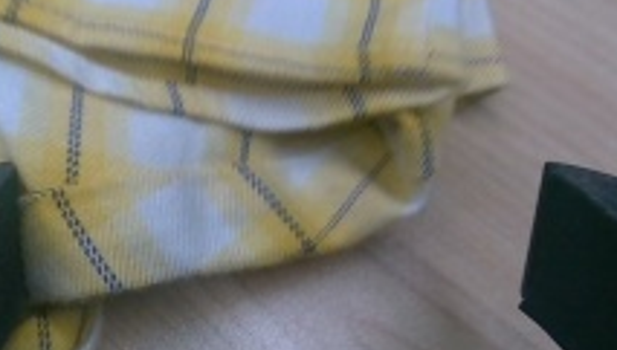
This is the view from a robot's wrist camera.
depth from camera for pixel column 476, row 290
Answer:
12.5 centimeters or so.
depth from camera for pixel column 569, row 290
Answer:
9.1 centimeters or so.
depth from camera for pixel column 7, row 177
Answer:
8.3 centimeters or so.
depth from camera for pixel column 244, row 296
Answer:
11.5 centimeters or so.
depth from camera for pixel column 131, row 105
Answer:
10.5 centimeters or so.
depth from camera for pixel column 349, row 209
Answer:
12.1 centimeters or so.
